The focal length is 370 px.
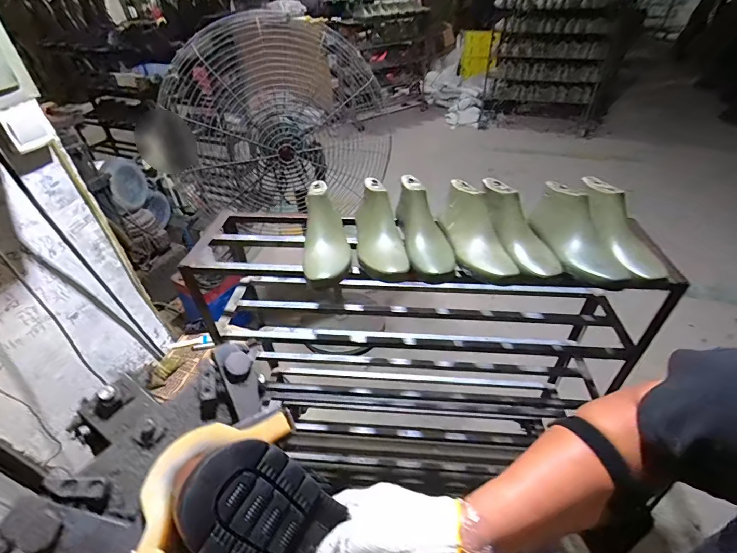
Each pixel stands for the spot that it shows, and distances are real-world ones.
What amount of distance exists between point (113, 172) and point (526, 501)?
215.0 centimetres

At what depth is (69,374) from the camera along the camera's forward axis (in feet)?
3.284

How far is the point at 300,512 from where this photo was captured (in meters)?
0.314

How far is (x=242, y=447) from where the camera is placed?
0.994 feet

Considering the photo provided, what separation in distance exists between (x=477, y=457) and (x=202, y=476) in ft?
4.502

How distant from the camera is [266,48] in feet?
3.718

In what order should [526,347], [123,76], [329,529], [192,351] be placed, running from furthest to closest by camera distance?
[123,76], [192,351], [526,347], [329,529]

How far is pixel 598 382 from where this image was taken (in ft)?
3.372

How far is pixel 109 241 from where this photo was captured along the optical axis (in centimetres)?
106.8

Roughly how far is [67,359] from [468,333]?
3.653 ft

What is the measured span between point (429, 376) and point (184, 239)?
160.0 centimetres

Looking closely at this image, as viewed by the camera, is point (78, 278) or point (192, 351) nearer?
point (78, 278)

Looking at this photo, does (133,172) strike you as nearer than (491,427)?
No

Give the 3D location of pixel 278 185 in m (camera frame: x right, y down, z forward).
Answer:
(-0.339, -0.343, 1.396)

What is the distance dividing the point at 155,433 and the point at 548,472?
398 millimetres

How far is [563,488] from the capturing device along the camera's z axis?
345 mm

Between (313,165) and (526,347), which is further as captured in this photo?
(313,165)

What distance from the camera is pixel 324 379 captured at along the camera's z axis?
1316 millimetres

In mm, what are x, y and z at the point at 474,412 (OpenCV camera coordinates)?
(413, 528, 1444)

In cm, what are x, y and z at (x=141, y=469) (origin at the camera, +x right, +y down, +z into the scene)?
(-22.7, 19.3, 37.3)

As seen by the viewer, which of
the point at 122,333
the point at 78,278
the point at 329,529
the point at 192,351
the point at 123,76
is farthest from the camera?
the point at 123,76

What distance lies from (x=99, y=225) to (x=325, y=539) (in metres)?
1.072

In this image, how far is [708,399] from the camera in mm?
293
